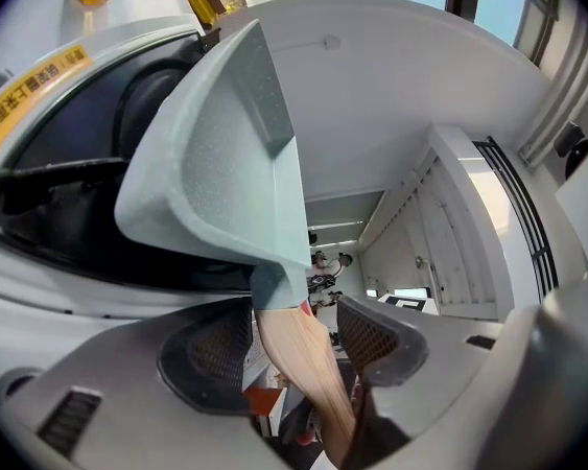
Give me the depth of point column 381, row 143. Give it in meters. Roughly 1.510 m from the viewpoint.
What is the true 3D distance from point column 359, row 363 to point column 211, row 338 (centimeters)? Looks like 7.4 cm.
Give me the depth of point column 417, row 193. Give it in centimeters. 219.9 cm from the camera.
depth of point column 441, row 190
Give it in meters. It's roughly 1.620 m from the lens.
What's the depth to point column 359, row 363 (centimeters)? Close to 6.8 cm.
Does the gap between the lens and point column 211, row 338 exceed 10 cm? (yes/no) no
